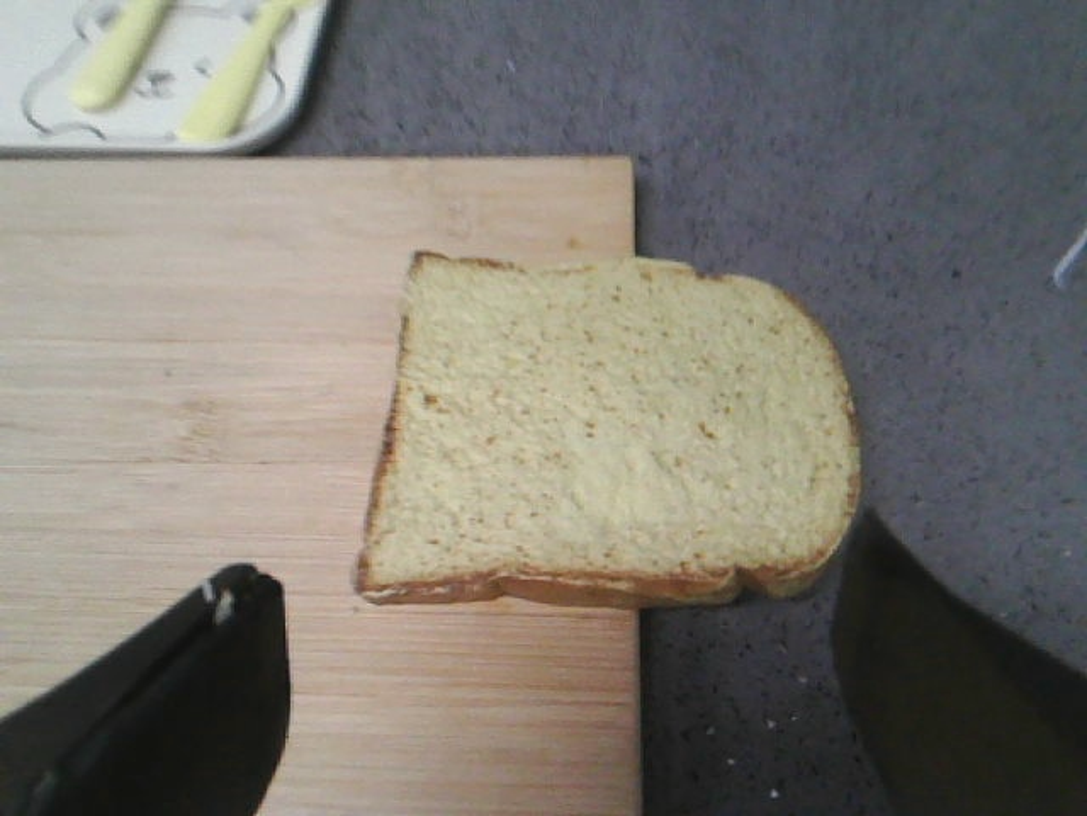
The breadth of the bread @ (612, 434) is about 14.0 cm.
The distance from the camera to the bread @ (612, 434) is 25.3 cm.
